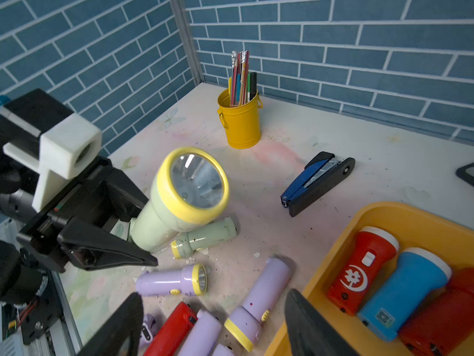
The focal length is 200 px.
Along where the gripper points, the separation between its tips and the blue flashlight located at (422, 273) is 11.7 centimeters.
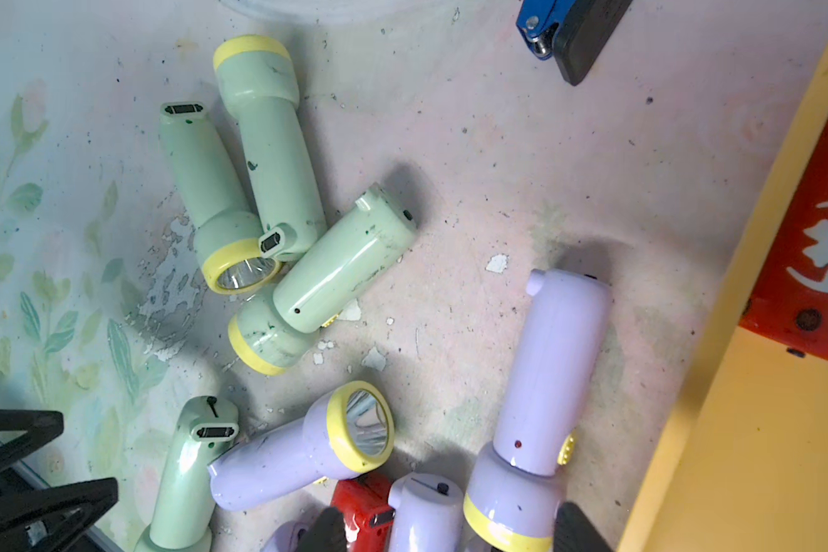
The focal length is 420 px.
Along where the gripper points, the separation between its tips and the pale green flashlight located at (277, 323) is 14.0 centimeters.
